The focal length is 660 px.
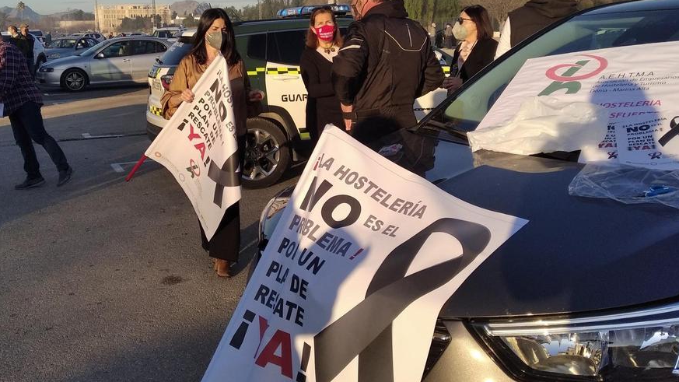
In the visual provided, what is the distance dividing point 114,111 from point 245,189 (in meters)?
7.99

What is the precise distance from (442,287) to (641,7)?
2.39m

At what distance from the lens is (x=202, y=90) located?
3.99m

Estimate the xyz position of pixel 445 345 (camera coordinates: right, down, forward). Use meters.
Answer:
(0.27, 0.39, 1.71)

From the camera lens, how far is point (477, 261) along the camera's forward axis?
1688 mm

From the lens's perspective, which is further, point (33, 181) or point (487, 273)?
point (33, 181)

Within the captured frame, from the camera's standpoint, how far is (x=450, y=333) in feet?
5.61

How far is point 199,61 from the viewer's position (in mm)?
4389

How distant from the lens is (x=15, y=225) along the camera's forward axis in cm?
578

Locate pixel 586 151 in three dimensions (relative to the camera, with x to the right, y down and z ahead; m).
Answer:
(0.89, -0.14, 2.46)

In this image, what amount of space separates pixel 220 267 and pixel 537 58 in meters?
2.48

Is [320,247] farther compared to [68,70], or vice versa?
[68,70]

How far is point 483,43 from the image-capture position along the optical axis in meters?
5.76

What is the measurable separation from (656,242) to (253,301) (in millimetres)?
1147

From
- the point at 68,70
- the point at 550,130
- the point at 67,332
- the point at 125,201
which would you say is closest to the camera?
the point at 550,130

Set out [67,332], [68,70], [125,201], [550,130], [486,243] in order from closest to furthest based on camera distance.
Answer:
[486,243], [550,130], [67,332], [125,201], [68,70]

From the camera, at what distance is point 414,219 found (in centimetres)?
182

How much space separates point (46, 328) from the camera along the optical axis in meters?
3.81

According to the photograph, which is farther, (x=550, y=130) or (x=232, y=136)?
(x=232, y=136)

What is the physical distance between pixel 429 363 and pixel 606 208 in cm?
71

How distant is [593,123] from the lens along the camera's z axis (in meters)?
2.53

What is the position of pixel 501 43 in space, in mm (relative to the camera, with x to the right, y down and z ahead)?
(1215, -1115, 5050)

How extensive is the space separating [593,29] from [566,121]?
3.36 feet
